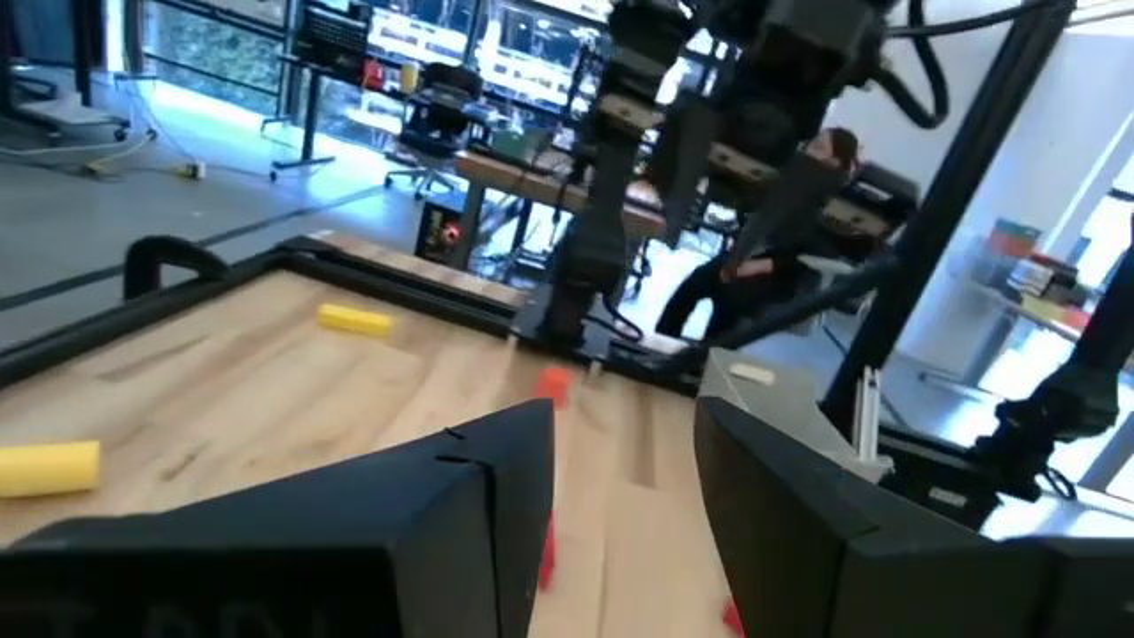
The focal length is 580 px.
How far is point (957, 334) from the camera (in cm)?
378.2
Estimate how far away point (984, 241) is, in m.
3.650
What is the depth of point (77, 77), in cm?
355.1
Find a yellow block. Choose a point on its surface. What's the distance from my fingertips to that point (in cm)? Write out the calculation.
Where the fingertips would meet: pixel (626, 424), depth ≈ 11.0 cm
Yellow block: pixel (45, 470), depth ≈ 33.1 cm
Forward = object depth − fingertip depth = 33.1 − 11.0 = 22.1 cm
Right of the fingertips ≈ -31.8 cm
Down from the fingertips ≈ 6.6 cm
Distance = √(forward² + right² + down²) = √(22.1² + (-31.8)² + 6.6²) = 39.3 cm
